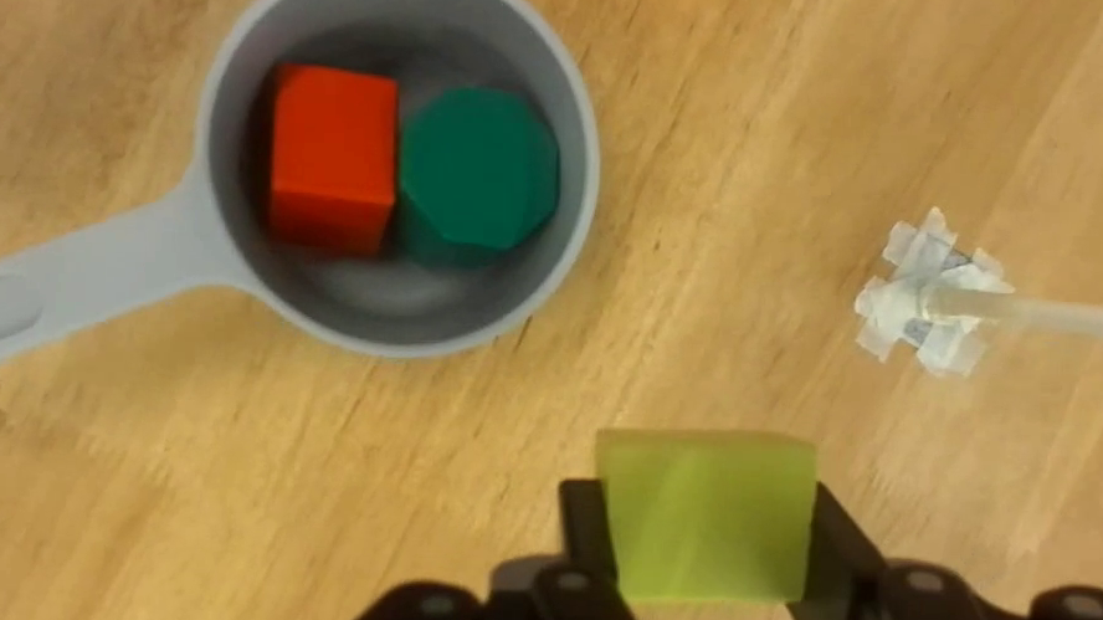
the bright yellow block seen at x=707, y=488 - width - 3.4 centimetres
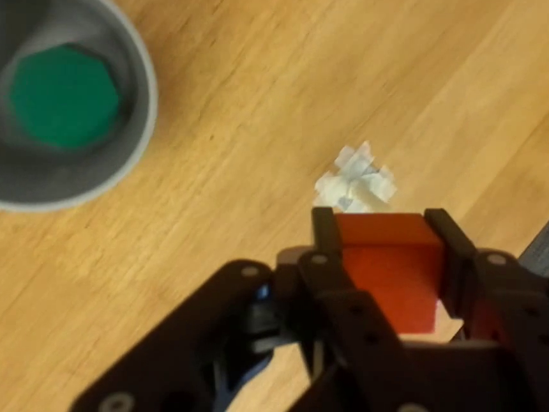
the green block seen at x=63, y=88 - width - 3.8 centimetres
